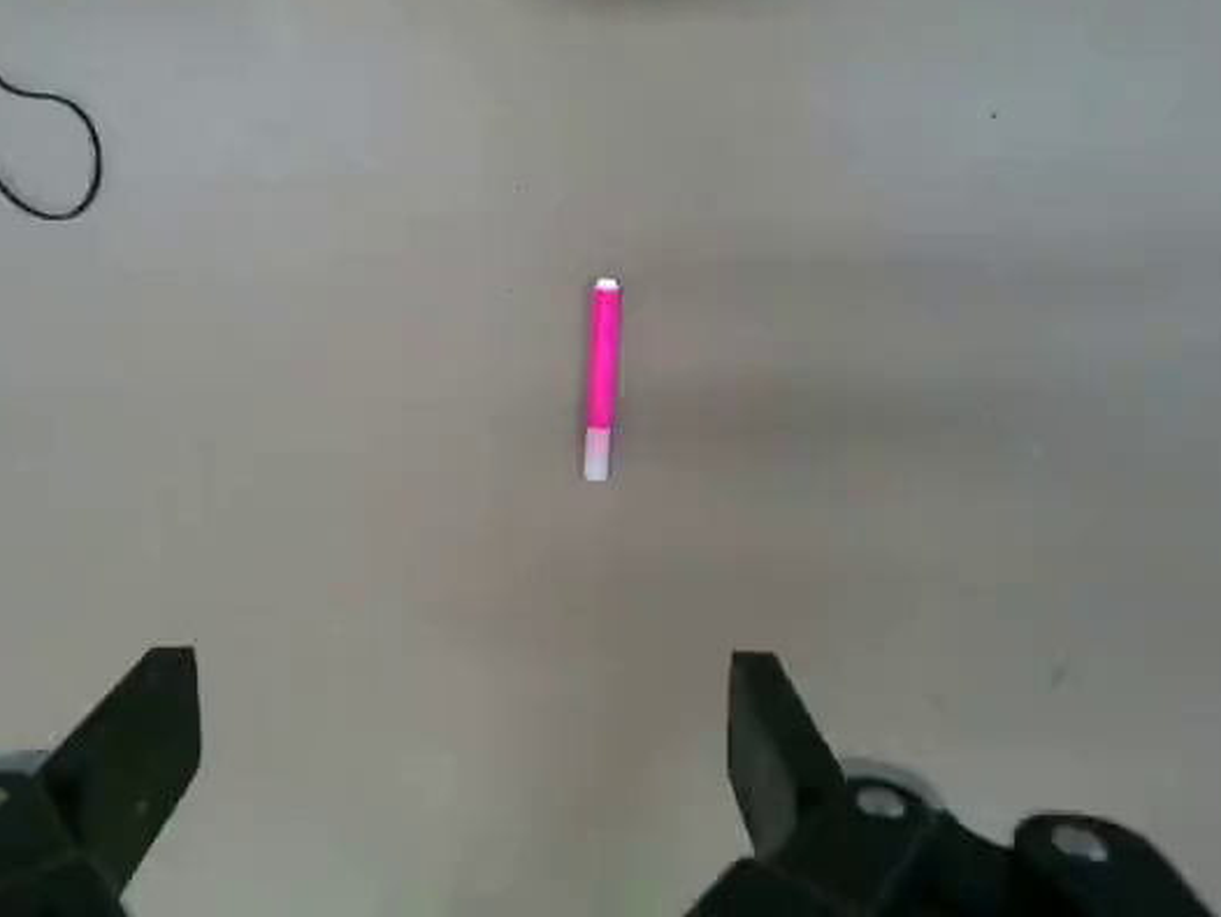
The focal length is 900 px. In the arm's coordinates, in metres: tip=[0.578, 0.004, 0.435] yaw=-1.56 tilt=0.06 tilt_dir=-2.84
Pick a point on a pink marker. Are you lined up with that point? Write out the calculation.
Pink marker: pixel (604, 381)
Where the gripper would land: (504, 330)
Gap right in the image ~ 0.065 m
Gap up in the image ~ -0.033 m
Image right, in the arm's axes = (cos(yaw), sin(yaw)) = (cos(-1.56), sin(-1.56)) = (0.011, -1.000)
Image up, in the arm's axes = (-sin(yaw), cos(yaw)) = (1.000, 0.011)
Move = gap right * image right + gap up * image up = 0.065 * (0.011, -1.000) + (-0.033) * (1.000, 0.011) = (-0.032, -0.065) m
Target = tip + move = (0.578, 0.004) + (-0.032, -0.065) = (0.546, -0.061) m
Length of the move = sqrt((-0.032)**2 + (-0.065)**2) = 0.072 m
Lined up (within 0.02 m)? 0.072 >= 0.02, so no
